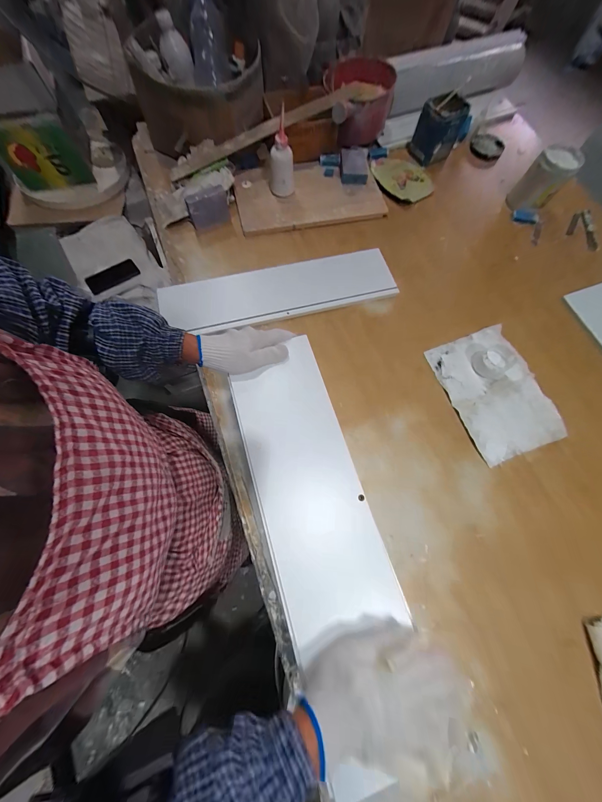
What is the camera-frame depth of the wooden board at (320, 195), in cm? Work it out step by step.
Edges: (236, 205), (378, 186)
Physical span across the line of sight ≈ 39.2 cm
Apparent span = √((378 - 236)² + (205 - 186)²) = 143 px
Focal length ≈ 260 px
Depth = focal length · physical span / apparent span = 260 · 39.2 / 143 = 71.3 cm
